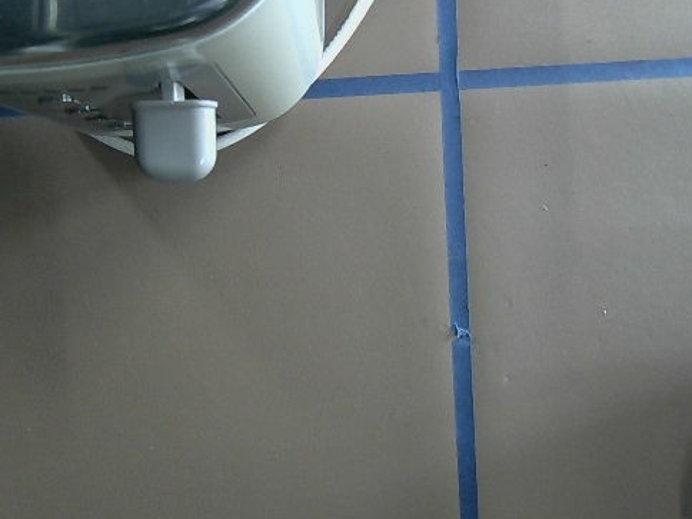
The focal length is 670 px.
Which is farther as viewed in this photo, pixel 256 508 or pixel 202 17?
pixel 256 508

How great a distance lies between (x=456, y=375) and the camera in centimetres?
35.7

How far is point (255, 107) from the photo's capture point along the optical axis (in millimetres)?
284

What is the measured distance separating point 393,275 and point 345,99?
9.6 centimetres

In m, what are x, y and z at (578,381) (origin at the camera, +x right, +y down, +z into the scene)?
(0.124, 0.065, 0.358)

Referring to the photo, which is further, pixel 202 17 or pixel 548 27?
pixel 548 27

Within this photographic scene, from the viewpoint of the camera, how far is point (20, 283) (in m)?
0.353

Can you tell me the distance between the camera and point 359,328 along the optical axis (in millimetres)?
355

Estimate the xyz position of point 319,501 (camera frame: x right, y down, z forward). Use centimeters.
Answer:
(-1.4, 13.1, 36.0)

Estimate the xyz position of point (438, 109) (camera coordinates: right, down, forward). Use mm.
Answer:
(48, -79, 350)

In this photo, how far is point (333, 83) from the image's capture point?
349 millimetres

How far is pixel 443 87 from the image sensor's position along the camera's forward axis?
0.349 metres

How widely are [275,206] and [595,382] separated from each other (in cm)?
19.5

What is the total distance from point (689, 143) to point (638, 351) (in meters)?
0.112

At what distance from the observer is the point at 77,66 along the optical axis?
0.181 m

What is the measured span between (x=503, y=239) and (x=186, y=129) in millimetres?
197

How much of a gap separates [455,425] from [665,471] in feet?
0.380

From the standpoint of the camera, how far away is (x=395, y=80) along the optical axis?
349 millimetres

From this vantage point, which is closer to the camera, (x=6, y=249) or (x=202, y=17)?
(x=202, y=17)

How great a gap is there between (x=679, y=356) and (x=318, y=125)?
0.228 meters

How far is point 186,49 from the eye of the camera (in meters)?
0.182
